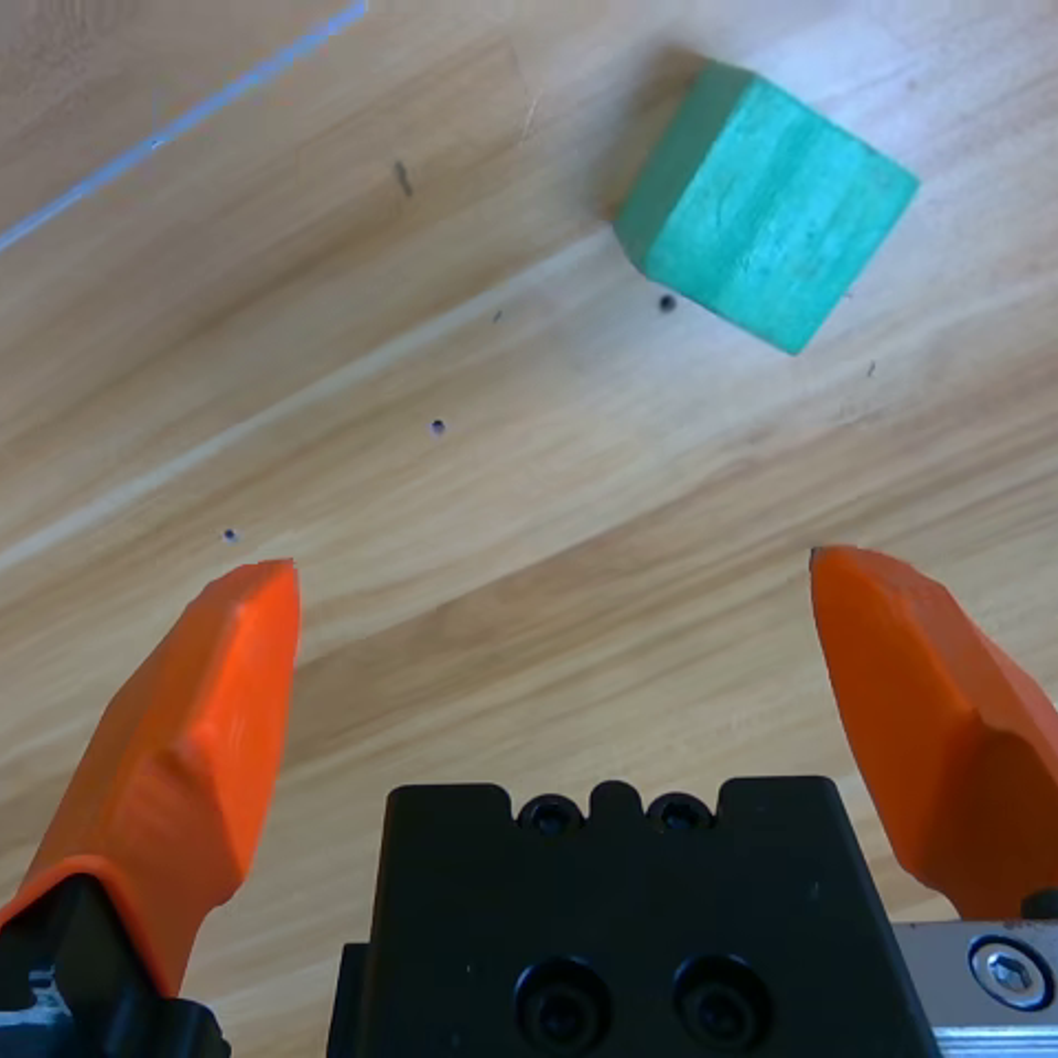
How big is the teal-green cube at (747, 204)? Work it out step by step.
Actual size ≈ 5.3 cm
Endpoints: (655, 145), (858, 275)
Size in pixels = sqrt((858 - 655)^2 + (275 - 145)^2) = 241 px
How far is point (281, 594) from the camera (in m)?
0.131
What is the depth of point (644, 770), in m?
0.308
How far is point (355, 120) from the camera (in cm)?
19.2
